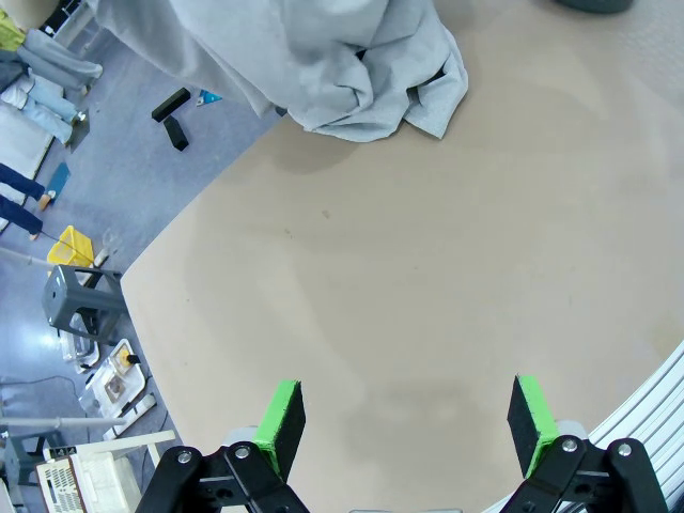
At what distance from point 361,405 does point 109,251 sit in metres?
2.07

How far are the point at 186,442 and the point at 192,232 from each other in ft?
1.04

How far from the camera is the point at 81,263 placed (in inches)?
75.44

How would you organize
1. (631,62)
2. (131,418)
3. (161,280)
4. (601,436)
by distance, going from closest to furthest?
(601,436) → (631,62) → (161,280) → (131,418)

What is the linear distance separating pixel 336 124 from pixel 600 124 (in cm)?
34.3

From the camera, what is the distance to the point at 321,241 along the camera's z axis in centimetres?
48.0

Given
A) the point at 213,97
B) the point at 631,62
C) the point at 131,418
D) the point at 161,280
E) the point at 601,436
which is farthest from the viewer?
the point at 213,97

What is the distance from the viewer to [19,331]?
2.23 m

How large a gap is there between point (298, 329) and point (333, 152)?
0.24 metres

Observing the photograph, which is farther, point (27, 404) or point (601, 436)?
point (27, 404)

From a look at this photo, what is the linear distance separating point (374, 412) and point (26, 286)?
3.12m

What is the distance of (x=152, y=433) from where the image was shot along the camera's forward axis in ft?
5.03

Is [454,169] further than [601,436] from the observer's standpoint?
Yes

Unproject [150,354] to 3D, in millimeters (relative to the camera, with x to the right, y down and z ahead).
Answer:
(-302, 147, 552)

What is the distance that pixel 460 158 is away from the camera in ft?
1.44

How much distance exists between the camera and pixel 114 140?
2224 millimetres

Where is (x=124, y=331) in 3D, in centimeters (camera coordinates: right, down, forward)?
(-109.2, 35.4, 172.7)

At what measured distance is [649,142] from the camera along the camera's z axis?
0.35 m

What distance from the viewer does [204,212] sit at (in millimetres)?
568

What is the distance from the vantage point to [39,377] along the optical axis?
2.01 m

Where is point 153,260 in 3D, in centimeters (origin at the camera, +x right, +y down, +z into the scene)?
(-31.0, -0.2, 59.1)

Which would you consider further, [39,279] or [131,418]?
[39,279]

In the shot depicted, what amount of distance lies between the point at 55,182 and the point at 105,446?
233.8 cm
